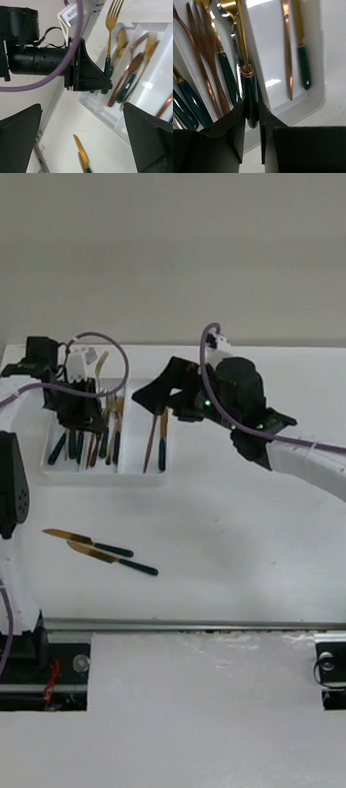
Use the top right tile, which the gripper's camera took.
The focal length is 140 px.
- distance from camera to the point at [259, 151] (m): 0.275
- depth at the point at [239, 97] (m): 0.202
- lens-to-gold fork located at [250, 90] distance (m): 0.113
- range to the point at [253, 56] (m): 0.184
